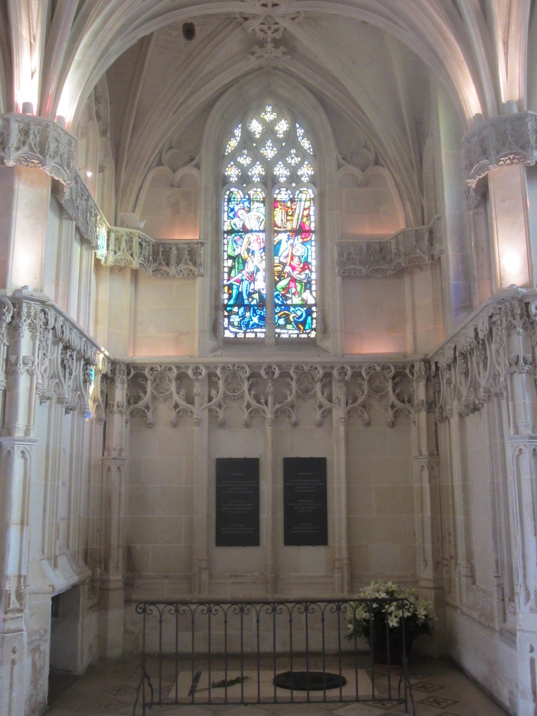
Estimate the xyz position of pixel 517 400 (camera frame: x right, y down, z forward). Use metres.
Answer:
(2.60, 0.44, 7.52)

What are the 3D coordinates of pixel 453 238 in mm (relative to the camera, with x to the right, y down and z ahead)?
(2675, -1730, 10375)

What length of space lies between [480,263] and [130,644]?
288 inches

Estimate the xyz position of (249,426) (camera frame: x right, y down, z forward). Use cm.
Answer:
(-30, 110, 1155)

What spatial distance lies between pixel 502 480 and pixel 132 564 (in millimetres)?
5930

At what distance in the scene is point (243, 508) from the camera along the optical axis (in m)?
11.3

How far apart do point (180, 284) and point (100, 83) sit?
3.39m

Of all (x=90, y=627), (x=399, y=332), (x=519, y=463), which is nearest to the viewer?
(x=519, y=463)

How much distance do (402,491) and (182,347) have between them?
4226 mm

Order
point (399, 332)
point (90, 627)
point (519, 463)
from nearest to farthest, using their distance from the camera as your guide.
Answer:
point (519, 463) → point (90, 627) → point (399, 332)

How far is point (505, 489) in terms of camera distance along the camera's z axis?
7.89 meters

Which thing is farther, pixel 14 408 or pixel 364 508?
pixel 364 508

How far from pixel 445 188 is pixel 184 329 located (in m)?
4.69

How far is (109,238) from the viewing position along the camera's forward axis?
11547mm

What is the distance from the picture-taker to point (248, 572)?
11.1 m

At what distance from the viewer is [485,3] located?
8.52 meters

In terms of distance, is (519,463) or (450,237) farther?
(450,237)

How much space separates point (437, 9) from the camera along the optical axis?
8.96 metres

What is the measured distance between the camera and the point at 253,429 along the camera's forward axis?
1155 cm

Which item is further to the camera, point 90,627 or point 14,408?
point 90,627

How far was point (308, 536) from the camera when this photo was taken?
11.2 m

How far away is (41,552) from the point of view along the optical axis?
8.17m

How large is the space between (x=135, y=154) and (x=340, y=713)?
8.98 metres
